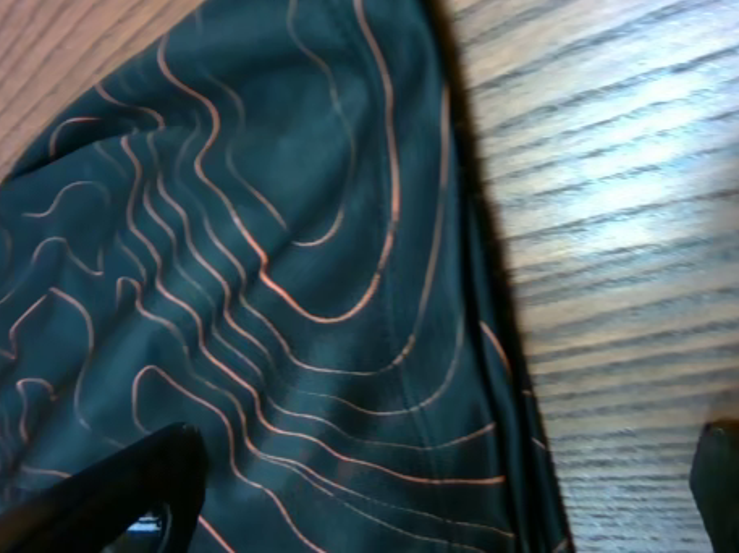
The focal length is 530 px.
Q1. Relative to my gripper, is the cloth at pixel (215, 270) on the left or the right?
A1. left

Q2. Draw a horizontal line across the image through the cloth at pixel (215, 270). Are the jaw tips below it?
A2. yes

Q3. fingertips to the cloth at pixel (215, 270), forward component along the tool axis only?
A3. 5.8 centimeters

